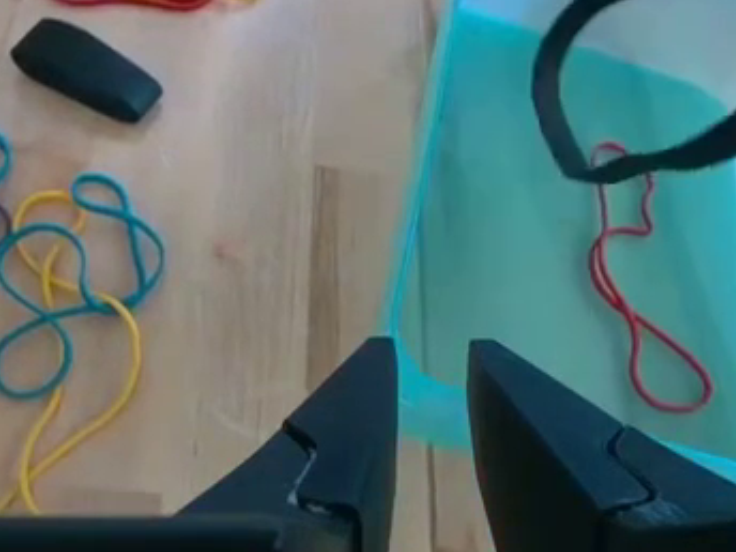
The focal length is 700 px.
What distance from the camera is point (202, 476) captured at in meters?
0.224

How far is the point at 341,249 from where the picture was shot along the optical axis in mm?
276

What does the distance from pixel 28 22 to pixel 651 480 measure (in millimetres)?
311

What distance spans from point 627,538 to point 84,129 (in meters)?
0.266

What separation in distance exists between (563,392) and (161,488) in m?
0.168

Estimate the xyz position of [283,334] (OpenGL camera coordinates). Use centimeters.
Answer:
(-3.0, -2.1, -25.3)

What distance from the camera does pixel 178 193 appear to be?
0.889 feet

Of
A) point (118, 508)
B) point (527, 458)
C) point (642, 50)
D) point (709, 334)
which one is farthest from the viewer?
point (642, 50)

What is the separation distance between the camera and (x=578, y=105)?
0.348m

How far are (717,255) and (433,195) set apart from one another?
14.0cm

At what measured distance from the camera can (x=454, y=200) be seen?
0.301m

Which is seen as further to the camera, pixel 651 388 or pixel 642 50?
pixel 642 50

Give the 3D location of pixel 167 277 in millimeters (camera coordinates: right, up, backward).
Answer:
(-72, 0, -253)

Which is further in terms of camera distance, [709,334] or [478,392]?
[709,334]

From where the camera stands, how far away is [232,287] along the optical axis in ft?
0.845

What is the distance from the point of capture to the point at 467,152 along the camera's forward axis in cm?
31.6

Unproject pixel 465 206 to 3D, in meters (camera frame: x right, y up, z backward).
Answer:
(0.042, 0.030, -0.301)

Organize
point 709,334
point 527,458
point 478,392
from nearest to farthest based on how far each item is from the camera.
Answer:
point 527,458, point 478,392, point 709,334

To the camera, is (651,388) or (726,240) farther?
(726,240)

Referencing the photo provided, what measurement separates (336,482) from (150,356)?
0.189m

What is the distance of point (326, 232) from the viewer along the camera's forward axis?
10.94 inches

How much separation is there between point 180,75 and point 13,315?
4.87 inches

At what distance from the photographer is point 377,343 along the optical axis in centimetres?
10.5
